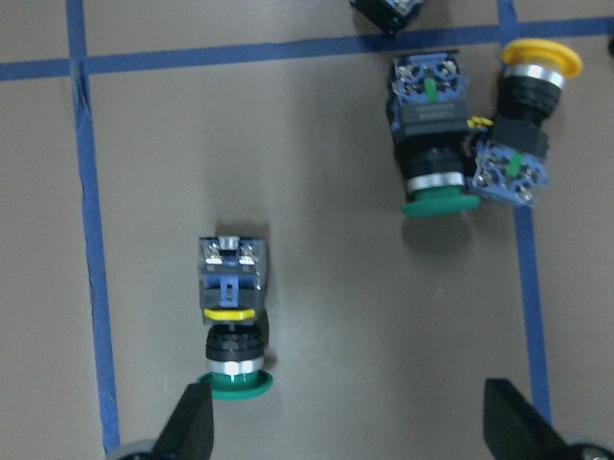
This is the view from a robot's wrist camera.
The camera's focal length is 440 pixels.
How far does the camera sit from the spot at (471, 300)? 24.7 cm
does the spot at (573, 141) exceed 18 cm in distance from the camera yes
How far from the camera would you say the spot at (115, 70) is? 24.7 cm
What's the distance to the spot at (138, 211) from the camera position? 24.7 cm
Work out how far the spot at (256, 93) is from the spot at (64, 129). 11.1 cm
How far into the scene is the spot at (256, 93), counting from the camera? 24.5 cm
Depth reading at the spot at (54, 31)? 25.0 cm
